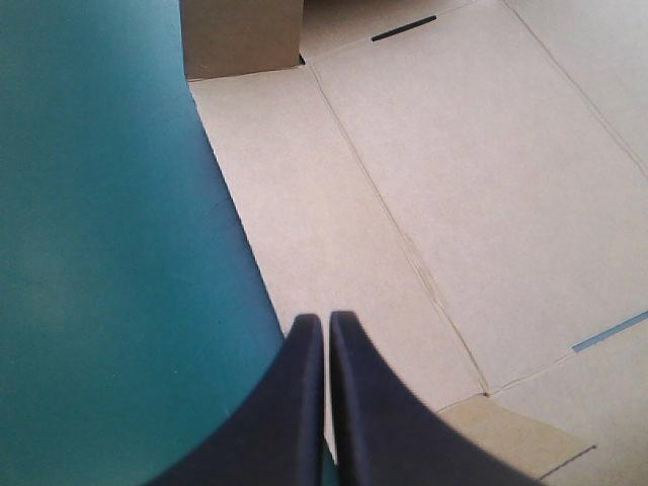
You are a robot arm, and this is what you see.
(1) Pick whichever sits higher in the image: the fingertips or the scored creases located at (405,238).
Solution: the scored creases located at (405,238)
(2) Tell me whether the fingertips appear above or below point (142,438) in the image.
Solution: above
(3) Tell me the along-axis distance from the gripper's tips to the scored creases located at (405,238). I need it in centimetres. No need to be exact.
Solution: about 21 cm
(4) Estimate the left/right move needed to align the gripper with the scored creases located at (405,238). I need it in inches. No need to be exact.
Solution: 2 in to the right
